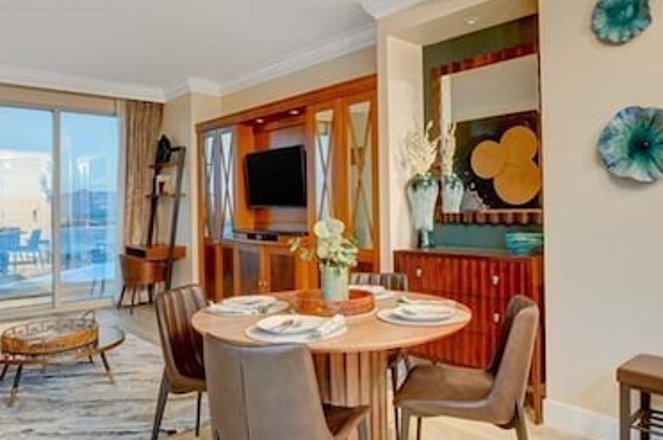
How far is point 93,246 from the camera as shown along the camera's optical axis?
688 cm

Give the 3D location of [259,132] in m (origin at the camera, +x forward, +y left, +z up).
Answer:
(5.62, 0.76, 0.93)

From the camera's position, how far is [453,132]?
3.79m

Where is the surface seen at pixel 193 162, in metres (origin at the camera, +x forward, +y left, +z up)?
(6.42, 1.66, 0.70)

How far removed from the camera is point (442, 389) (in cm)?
224

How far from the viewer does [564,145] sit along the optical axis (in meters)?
2.91

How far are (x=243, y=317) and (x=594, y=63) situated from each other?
7.22ft

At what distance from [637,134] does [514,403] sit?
1497 millimetres

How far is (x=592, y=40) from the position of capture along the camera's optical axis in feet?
9.07

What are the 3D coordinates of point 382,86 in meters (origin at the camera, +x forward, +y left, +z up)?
(3.83, -0.37, 0.97)

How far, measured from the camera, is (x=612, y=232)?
2.75 meters

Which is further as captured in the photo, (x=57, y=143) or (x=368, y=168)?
(x=57, y=143)

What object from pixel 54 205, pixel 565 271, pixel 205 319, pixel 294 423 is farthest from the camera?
pixel 54 205

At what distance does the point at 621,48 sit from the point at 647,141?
1.63 ft

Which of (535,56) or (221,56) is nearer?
(535,56)

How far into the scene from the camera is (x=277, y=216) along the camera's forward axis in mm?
5633

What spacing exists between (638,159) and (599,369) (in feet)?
3.66

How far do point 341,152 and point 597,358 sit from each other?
239 cm

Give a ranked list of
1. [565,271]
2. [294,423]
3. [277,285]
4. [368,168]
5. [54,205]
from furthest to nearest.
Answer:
[54,205], [277,285], [368,168], [565,271], [294,423]

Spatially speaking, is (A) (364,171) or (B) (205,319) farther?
(A) (364,171)

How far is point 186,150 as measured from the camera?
255 inches

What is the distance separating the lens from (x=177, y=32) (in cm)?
463

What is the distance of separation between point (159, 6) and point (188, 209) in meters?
2.96
